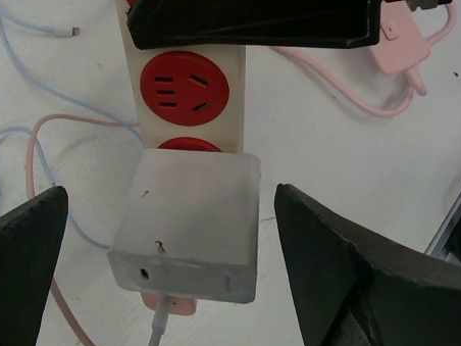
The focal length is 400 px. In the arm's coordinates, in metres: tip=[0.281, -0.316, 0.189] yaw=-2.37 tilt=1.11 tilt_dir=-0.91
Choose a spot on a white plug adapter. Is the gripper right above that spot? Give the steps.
White plug adapter: at (186, 239)
Spot straight below the gripper: (165, 195)
Offset right in the picture ≈ 0.007 m
Offset up in the picture ≈ -0.018 m
Picture right, in the arm's axes = (cos(yaw), sin(yaw)) = (cos(-2.37), sin(-2.37)) = (-0.717, -0.697)
Picture up, in the arm's axes = (-sin(yaw), cos(yaw)) = (0.697, -0.717)
Move = offset right × picture right + offset up × picture up = 0.007 × (-0.717, -0.697) + (-0.018) × (0.697, -0.717) = (-0.018, 0.008) m
New position = tip + move = (0.281, -0.316) + (-0.018, 0.008) = (0.263, -0.308) m
Length of the move = √((-0.018)² + 0.008²) = 0.01970 m
Lined up (within 0.02 m)? 0.01970 < 0.02, so yes
